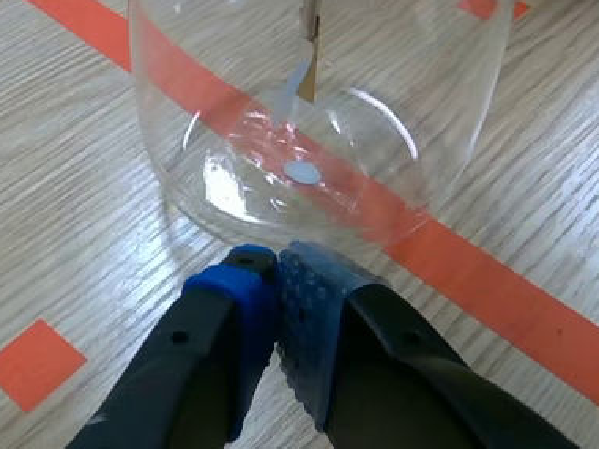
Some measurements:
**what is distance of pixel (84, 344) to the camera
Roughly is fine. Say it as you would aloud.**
one hundred fifty-nine millimetres

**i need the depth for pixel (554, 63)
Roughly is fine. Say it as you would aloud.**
two hundred thirty-four millimetres

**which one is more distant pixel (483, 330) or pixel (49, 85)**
pixel (49, 85)

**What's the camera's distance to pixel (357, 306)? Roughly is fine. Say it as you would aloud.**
one hundred nineteen millimetres

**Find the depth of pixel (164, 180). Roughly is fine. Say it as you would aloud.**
one hundred ninety-three millimetres

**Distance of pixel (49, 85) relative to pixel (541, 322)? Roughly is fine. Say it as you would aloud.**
one hundred eighty millimetres

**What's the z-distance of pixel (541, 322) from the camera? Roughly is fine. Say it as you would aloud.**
one hundred seventy millimetres

